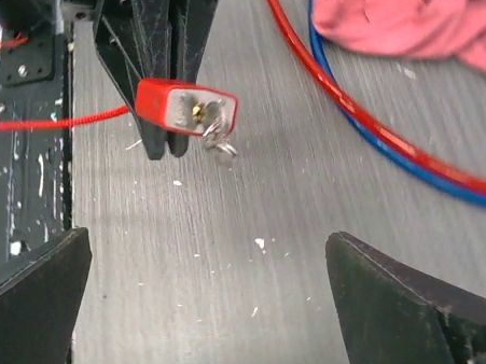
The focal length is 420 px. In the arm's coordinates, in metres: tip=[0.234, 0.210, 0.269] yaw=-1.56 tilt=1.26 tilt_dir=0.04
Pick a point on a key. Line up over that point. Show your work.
Key: pixel (217, 133)
Going straight down, the gripper lands at: (244, 314)
Gap right in the image ≈ 0.002 m
Gap up in the image ≈ 0.046 m
Image right, in the arm's axes = (cos(yaw), sin(yaw)) = (cos(-1.56), sin(-1.56)) = (0.011, -1.000)
Image up, in the arm's axes = (-sin(yaw), cos(yaw)) = (1.000, 0.011)
Move = gap right × image right + gap up × image up = 0.002 × (0.011, -1.000) + 0.046 × (1.000, 0.011) = (0.046, -0.001) m
New position = tip + move = (0.234, 0.210) + (0.046, -0.001) = (0.280, 0.209) m
Length of the move = √(0.046² + (-0.001)²) = 0.046 m
Already lined up (within 0.02 m)? 0.046 ≥ 0.02, so no
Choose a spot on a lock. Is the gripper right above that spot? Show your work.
Lock: pixel (184, 105)
Going straight down, the gripper lands at: (244, 314)
Gap right in the image ≈ -0.007 m
Gap up in the image ≈ 0.050 m
Image right, in the arm's axes = (cos(yaw), sin(yaw)) = (cos(-1.56), sin(-1.56)) = (0.011, -1.000)
Image up, in the arm's axes = (-sin(yaw), cos(yaw)) = (1.000, 0.011)
Move = gap right × image right + gap up × image up = -0.007 × (0.011, -1.000) + 0.050 × (1.000, 0.011) = (0.050, 0.008) m
New position = tip + move = (0.234, 0.210) + (0.050, 0.008) = (0.284, 0.218) m
Length of the move = √(0.050² + 0.008²) = 0.051 m
Lined up (within 0.02 m)? 0.051 ≥ 0.02, so no
